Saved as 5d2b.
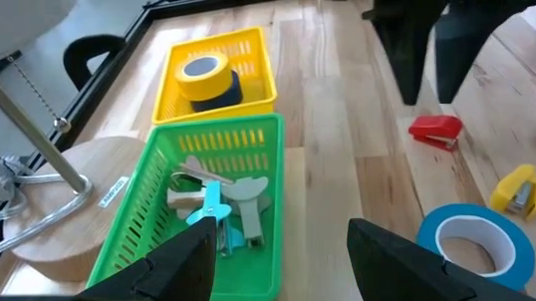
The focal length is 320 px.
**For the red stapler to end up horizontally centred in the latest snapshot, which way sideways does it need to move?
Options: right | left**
left

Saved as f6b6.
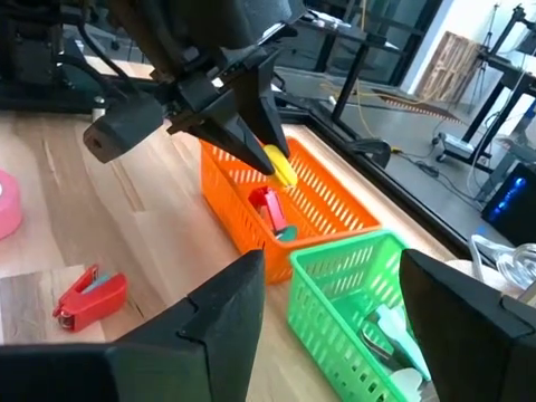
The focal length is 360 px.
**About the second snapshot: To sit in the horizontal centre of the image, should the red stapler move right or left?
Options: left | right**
right

